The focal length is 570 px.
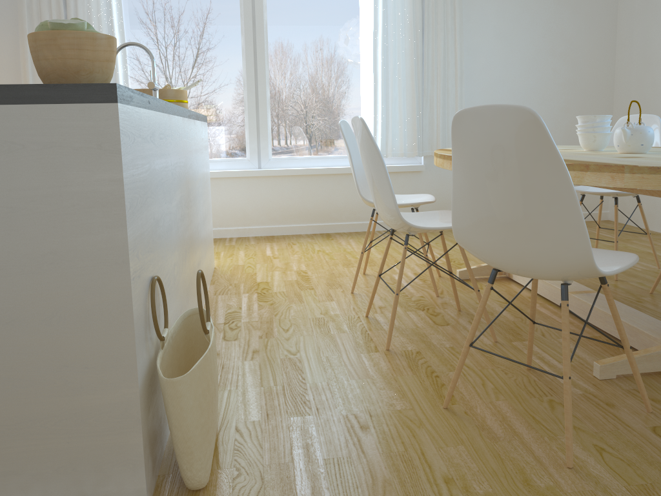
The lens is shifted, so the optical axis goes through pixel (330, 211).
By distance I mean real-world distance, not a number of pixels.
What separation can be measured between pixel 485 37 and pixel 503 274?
235 centimetres

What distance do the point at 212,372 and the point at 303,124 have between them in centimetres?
347

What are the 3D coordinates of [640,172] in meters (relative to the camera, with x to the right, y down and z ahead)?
(0.88, -0.11, 1.63)

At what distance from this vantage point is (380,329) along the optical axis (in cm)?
244

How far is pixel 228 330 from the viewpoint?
8.08 ft

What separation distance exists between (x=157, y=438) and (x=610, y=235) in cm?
394

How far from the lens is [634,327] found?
2.13 metres

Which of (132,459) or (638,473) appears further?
(638,473)

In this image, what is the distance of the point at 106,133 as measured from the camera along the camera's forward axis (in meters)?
1.17

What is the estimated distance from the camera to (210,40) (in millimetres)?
4518

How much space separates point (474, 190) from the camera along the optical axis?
1.54 metres

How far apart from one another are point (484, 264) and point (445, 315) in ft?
2.42

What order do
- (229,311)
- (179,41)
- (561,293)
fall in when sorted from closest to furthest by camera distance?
(561,293) → (229,311) → (179,41)

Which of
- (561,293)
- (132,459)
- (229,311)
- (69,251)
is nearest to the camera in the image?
(69,251)

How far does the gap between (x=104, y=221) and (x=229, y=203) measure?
136 inches

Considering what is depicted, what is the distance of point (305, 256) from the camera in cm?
390

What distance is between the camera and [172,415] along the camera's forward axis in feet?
4.15

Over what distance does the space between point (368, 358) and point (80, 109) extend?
1392 millimetres

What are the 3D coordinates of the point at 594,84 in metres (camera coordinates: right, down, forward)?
(2.27, -1.09, 4.91)

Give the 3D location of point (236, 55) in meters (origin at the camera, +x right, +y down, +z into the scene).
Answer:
(-0.75, -1.25, 4.56)

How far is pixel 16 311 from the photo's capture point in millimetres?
1192

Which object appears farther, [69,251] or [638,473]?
[638,473]

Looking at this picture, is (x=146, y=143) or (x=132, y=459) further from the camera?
(x=146, y=143)
